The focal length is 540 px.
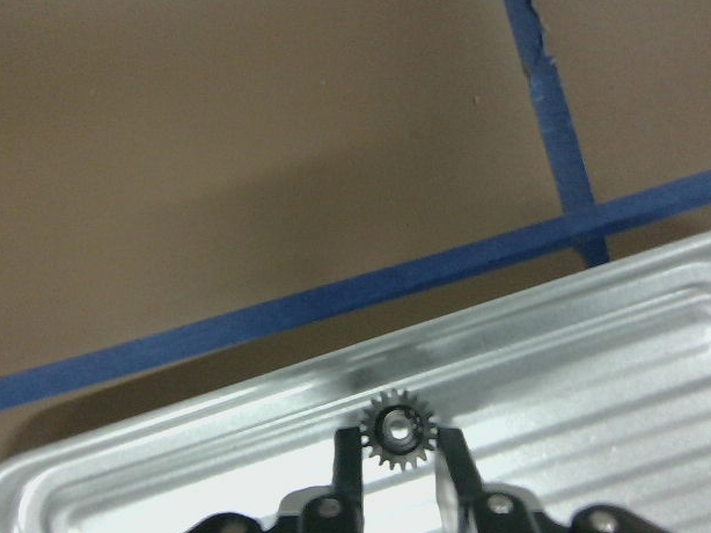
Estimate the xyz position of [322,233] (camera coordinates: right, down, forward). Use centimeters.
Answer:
(-1.0, -1.0, 16.9)

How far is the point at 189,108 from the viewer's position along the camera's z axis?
17.0 centimetres

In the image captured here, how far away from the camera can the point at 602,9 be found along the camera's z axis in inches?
6.52

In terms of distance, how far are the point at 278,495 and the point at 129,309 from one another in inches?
2.96

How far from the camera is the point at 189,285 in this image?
17.1 centimetres

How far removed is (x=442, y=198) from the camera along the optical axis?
168 millimetres

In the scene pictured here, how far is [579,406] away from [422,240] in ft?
0.232

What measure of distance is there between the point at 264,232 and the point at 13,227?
3.19 inches

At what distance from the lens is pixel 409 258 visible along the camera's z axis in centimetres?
16.8

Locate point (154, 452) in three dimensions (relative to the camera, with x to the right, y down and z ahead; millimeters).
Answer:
(-63, 58, 168)

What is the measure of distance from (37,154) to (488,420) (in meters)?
0.165

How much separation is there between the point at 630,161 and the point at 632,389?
7.1 cm

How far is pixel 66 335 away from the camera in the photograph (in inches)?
6.79

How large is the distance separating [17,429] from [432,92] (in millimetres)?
171

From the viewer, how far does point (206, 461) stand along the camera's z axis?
16.8cm

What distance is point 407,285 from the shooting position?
168 mm

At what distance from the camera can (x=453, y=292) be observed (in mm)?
167

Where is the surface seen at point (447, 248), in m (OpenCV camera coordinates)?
(0.029, -0.006, 0.168)
